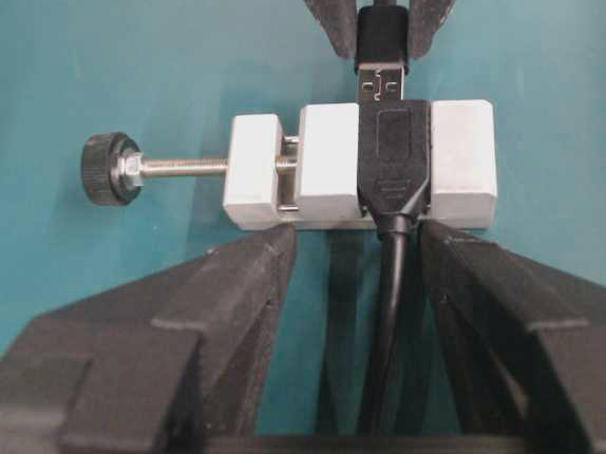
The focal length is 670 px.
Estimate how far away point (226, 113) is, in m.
0.195
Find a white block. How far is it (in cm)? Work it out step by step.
Position in the image: (462, 134)
Edges: (432, 164), (494, 164)
Size in pixels = 494 - 432 = 62 px
Physical size: about 1.4 cm
Distance = focal length * physical size / size in pixels = 670 * 1.4 / 62 = 15.1 cm
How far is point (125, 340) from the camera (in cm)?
7.7
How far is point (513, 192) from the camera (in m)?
0.173
